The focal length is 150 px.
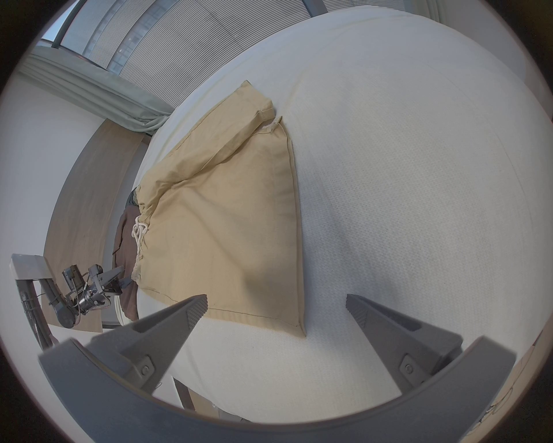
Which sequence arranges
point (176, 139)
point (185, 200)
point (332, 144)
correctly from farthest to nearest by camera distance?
point (176, 139) > point (185, 200) > point (332, 144)

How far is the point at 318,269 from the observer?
0.112 m

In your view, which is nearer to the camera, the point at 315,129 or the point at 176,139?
the point at 315,129

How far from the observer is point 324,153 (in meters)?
0.134

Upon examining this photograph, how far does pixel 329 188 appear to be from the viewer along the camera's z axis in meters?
0.123

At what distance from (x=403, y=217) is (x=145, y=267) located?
19.59 inches

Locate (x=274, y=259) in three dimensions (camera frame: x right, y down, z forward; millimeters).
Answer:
(-1, 34, 133)

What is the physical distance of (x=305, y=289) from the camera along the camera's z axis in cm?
11.3

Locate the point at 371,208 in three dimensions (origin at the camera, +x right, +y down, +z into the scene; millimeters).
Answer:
(74, -10, 102)

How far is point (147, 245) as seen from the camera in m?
0.305

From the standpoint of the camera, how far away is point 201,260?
0.187 meters

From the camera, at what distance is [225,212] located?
183mm

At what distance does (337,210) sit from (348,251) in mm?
34

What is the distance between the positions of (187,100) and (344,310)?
1191 mm

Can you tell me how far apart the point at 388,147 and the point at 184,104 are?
43.40 inches

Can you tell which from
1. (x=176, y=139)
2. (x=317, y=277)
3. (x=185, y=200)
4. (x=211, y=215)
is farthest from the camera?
(x=176, y=139)

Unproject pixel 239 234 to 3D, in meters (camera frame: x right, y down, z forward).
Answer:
(-0.040, 0.013, 0.162)

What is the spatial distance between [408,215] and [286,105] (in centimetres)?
20.6

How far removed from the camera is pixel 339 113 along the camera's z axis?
0.444ft

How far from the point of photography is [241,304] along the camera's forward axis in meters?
0.138

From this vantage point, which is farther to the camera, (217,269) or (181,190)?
(181,190)

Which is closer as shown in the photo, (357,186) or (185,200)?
(357,186)

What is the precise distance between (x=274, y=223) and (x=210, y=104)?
0.468 metres
